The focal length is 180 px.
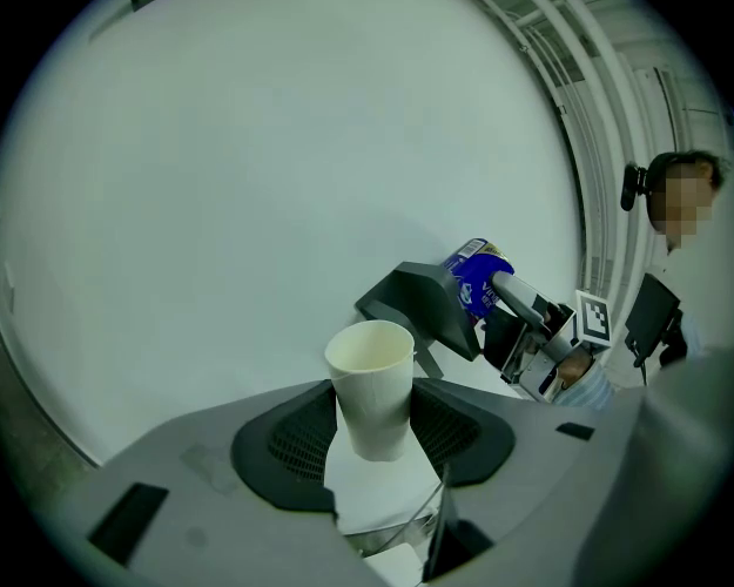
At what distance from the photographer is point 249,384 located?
20.9 centimetres

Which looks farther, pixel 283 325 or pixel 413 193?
pixel 413 193

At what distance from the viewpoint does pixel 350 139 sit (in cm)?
19.2

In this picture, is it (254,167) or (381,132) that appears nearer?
(254,167)

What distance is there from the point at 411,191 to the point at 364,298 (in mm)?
176

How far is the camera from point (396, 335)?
85 mm

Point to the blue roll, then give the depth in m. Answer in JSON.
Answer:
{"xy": [476, 274], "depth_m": 0.200}

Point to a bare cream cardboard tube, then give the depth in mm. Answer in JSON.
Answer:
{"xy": [371, 386], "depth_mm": 67}

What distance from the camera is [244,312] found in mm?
192

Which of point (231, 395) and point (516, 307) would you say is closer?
point (516, 307)

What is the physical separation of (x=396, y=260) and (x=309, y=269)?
0.123 metres

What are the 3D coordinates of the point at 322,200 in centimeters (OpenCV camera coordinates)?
(-5.5, -11.5, 20.0)

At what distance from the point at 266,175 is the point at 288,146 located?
0.047 m

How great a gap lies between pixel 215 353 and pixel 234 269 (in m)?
0.116

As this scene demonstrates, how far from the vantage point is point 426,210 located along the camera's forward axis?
257mm

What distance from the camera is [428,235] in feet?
0.876

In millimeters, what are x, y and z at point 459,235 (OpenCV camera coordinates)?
(169, -106, 293)

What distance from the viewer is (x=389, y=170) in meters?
0.222

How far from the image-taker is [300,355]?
23.0cm
